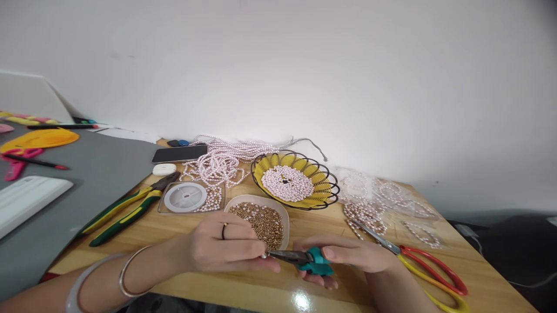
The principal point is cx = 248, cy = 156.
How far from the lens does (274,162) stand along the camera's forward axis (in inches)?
16.00

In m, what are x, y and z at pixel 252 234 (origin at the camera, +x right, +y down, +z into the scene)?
(0.004, 0.107, 0.141)

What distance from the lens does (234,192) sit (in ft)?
1.096

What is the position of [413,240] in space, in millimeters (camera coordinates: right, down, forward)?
(366, 248, 301)

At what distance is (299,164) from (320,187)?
0.098 meters

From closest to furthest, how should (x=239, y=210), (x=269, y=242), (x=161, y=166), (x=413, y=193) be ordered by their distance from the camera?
(x=269, y=242), (x=239, y=210), (x=161, y=166), (x=413, y=193)

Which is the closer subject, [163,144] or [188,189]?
[188,189]

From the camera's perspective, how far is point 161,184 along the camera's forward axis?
307mm

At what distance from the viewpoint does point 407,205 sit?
1.222 ft

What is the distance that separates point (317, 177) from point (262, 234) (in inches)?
9.05

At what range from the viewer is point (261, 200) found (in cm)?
31.7

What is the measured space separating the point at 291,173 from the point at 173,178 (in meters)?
0.310

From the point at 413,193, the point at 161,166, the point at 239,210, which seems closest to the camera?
the point at 239,210

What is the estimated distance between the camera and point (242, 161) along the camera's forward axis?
42.2 centimetres

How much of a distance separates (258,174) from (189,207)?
0.588ft

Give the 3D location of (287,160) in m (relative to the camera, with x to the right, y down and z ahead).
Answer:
(0.115, 0.015, 0.410)

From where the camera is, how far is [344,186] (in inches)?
14.89

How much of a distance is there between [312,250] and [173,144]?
0.458m

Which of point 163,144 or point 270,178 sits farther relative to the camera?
point 163,144

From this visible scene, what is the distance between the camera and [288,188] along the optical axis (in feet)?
1.127

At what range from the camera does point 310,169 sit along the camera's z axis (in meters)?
0.395

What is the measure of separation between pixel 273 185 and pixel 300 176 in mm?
99
